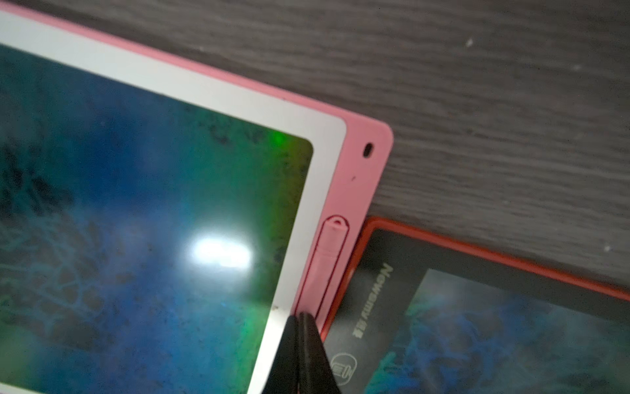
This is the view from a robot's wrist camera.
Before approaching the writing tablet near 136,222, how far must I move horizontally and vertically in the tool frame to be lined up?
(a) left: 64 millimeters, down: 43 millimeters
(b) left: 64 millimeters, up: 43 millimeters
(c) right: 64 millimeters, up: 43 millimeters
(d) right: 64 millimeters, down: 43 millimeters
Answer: b
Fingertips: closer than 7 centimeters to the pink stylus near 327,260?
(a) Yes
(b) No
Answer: a
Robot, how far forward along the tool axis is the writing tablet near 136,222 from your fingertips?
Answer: 7 millimeters
